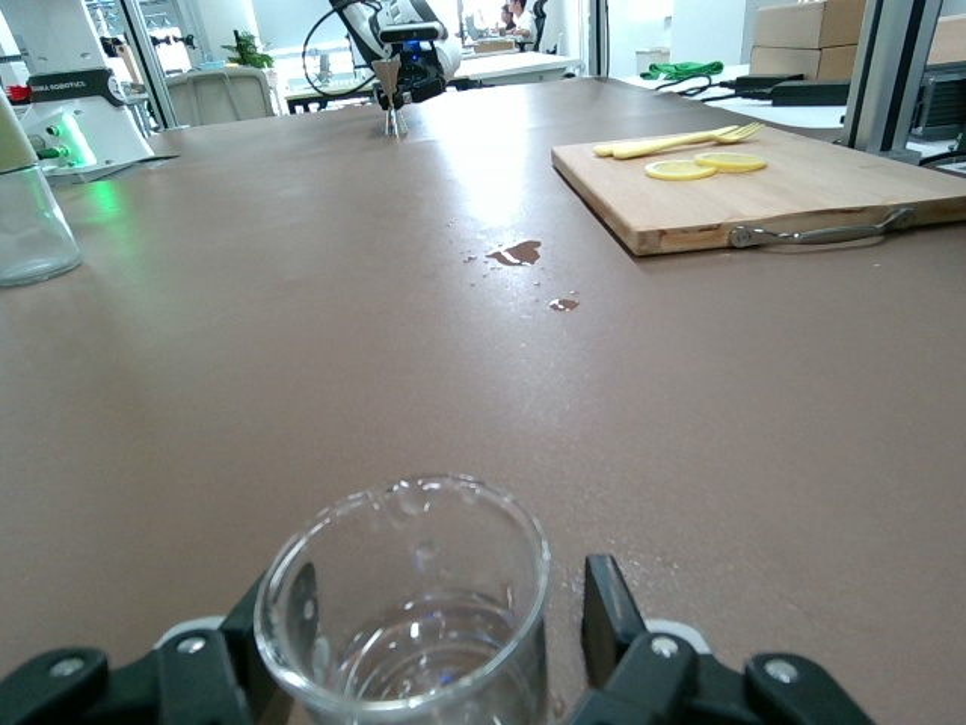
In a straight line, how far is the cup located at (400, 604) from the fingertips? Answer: Around 3.3 cm to the cup located at (400, 604).
